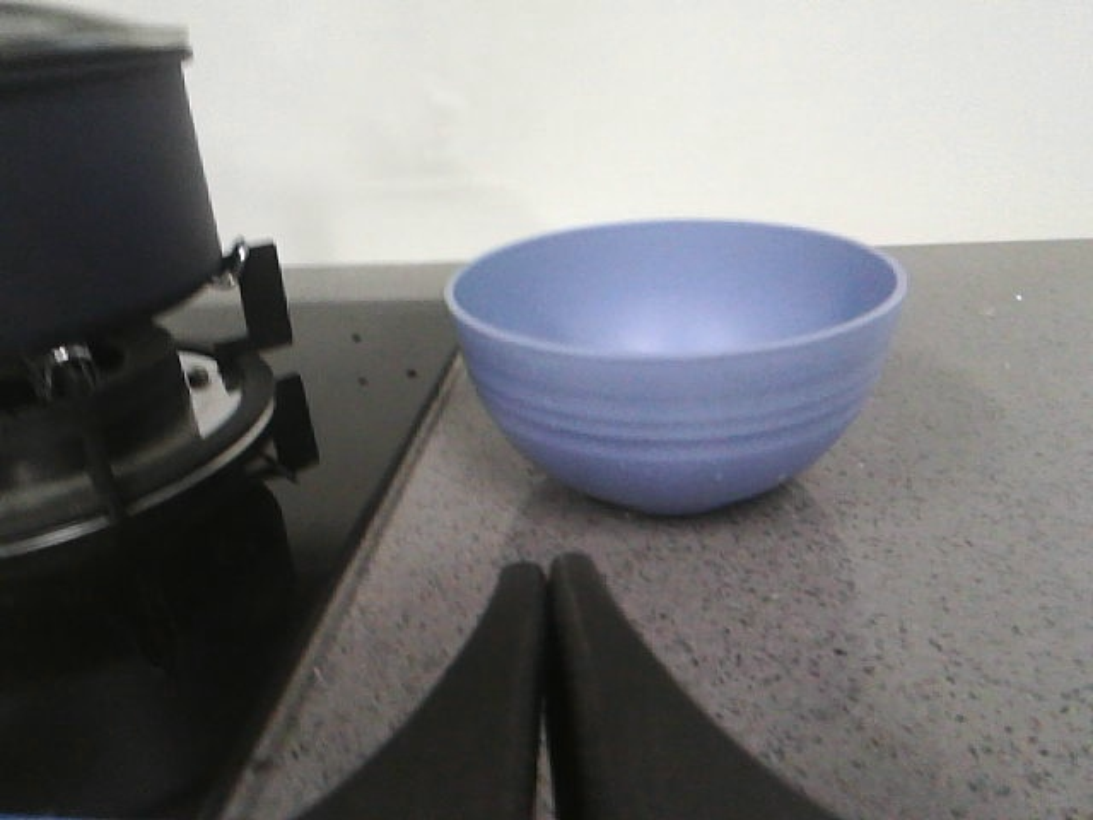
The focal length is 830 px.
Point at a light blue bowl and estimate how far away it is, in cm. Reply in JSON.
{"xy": [675, 359], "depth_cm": 21.5}
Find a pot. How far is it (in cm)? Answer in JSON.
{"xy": [93, 188], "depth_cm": 26.8}
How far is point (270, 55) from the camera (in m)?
0.548
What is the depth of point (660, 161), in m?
0.566
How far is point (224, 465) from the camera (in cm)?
31.6
